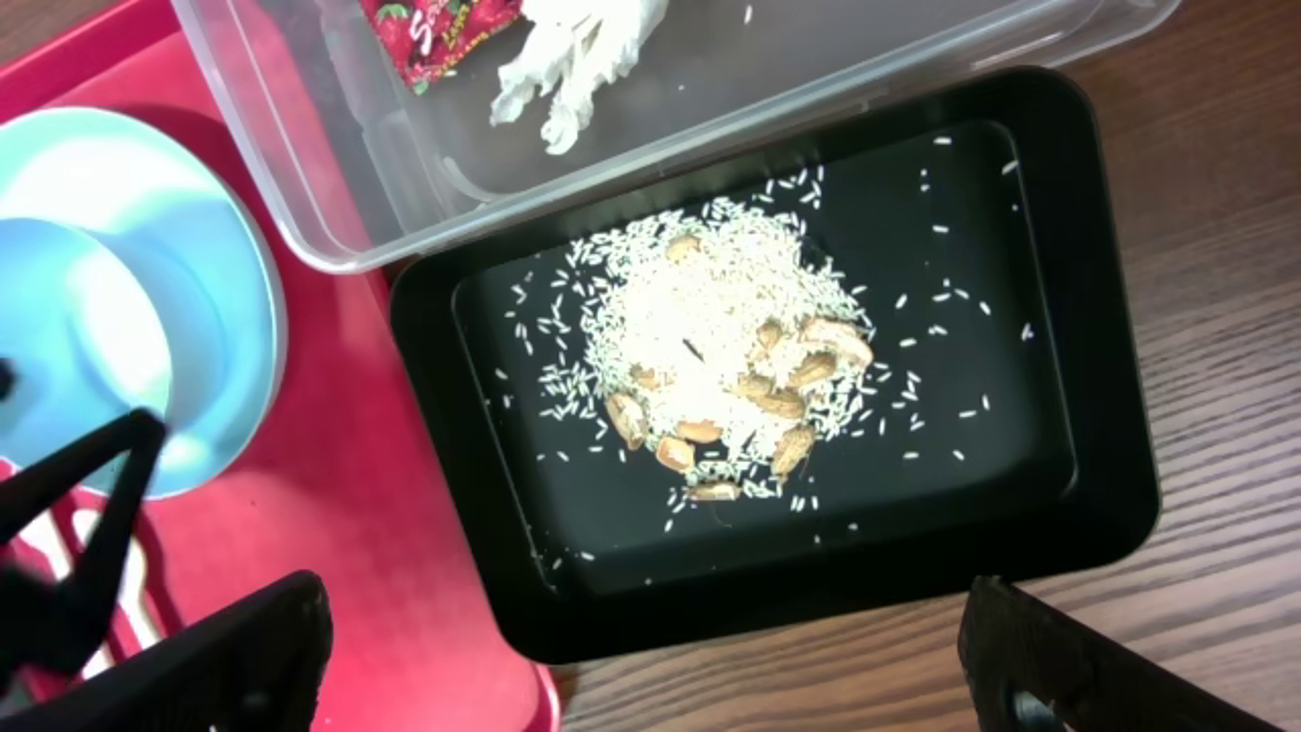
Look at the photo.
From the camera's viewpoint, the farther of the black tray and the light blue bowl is the light blue bowl.
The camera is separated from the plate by 302 millimeters.
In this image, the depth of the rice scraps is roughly 284 millimeters.
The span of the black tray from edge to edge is 271 millimeters.
